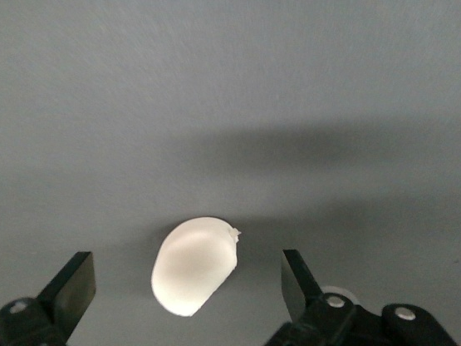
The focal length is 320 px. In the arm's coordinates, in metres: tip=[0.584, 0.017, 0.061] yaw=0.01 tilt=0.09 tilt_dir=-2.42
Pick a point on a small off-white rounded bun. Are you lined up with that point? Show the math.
Small off-white rounded bun: at (196, 258)
Going straight down, the gripper lands at: (199, 230)
Error right in the picture ≈ -0.001 m
Error up in the picture ≈ -0.013 m
Picture right, in the arm's axes = (cos(yaw), sin(yaw)) = (cos(0.01), sin(0.01)) = (1.000, 0.010)
Picture up, in the arm's axes = (-sin(yaw), cos(yaw)) = (-0.010, 1.000)
Move = error right * picture right + error up * picture up = -0.001 * (1.000, 0.010) + (-0.013) * (-0.010, 1.000) = (-0.001, -0.013) m
Target = tip + move = (0.584, 0.017) + (-0.001, -0.013) = (0.583, 0.004) m
Length of the move = sqrt((-0.001)^2 + (-0.013)^2) = 0.013 m
Lined up (within 0.02 m)? 0.013 < 0.02, so yes
